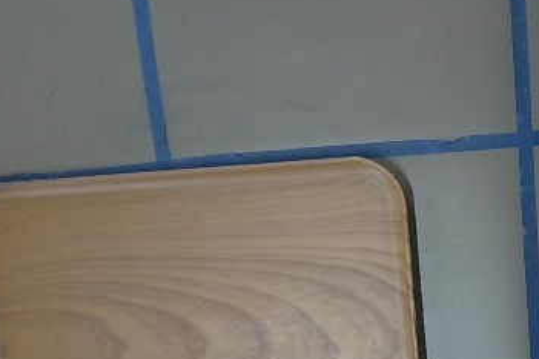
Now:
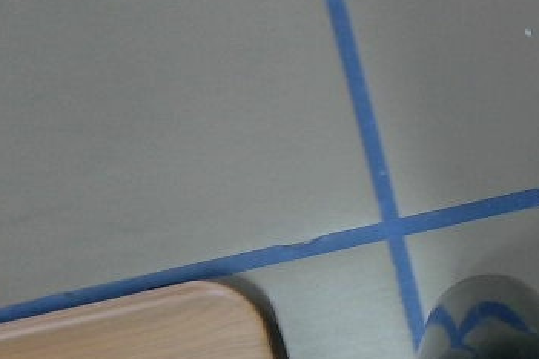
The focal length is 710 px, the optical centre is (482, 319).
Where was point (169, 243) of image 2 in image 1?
[332, 122]
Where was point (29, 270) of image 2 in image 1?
[207, 128]
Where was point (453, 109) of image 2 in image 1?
out of view
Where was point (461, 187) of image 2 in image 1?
out of view
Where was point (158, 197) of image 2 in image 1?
[330, 81]
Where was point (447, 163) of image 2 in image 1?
out of view
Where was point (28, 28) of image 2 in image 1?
out of view
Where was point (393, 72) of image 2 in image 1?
out of view
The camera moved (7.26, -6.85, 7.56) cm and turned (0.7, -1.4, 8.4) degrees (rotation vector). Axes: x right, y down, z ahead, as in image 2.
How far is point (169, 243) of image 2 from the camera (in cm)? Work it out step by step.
In image 1: (332, 122)
Lens distortion: small
Without the rotation = (332, 122) rotated by (-0.7, 1.4, -8.4) degrees = (324, 155)
Parallax in x = 324 − 169 = 155 px
Pixels from centre = 324 − 482 = -158 px
Depth = (focal length × move right − pixels from centre × move ahead) / parallax = (710 × 7.26 − (-158) × 7.56) / 155 = (5154.6 − (-1194.48)) / 155 = 6349.08 / 155 = 41.0 cm
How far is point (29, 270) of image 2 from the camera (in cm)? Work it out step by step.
In image 1: (207, 128)
Lens distortion: small
Without the rotation = (207, 128) rotated by (-0.7, 1.4, -8.4) degrees = (204, 179)
Parallax in x = 204 − 29 = 175 px
Pixels from centre = 204 − 482 = -278 px
Depth = (focal length × move right − pixels from centre × move ahead) / parallax = (710 × 7.26 − (-278) × 7.56) / 175 = (5154.6 − (-2101.68)) / 175 = 7256.28 / 175 = 41.5 cm
